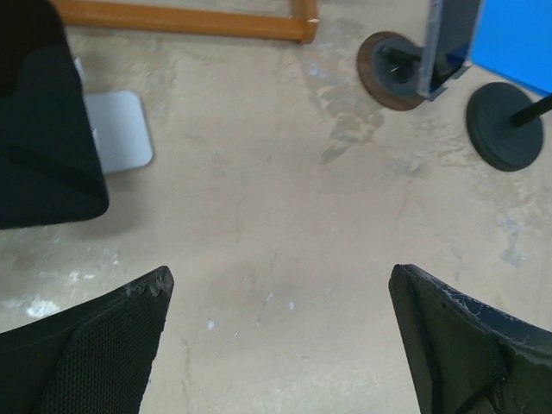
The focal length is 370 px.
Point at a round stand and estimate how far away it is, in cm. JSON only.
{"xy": [507, 144], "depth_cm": 43.2}
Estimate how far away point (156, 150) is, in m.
0.32
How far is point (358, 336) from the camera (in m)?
0.35
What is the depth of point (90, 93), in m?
0.30
